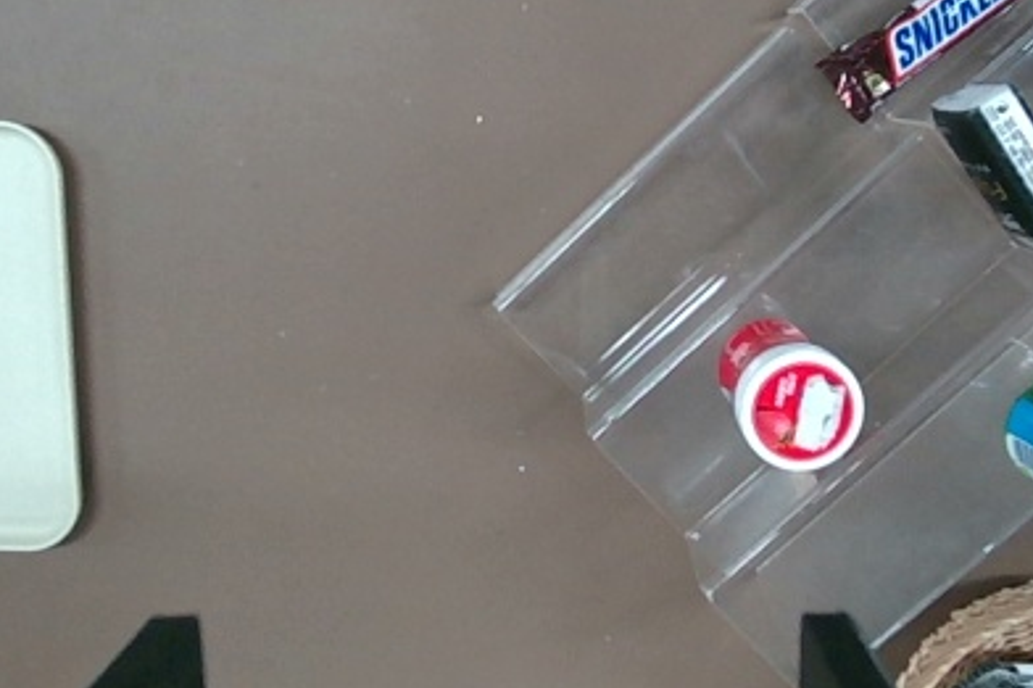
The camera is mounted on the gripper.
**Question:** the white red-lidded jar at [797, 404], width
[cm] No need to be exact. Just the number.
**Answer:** 4

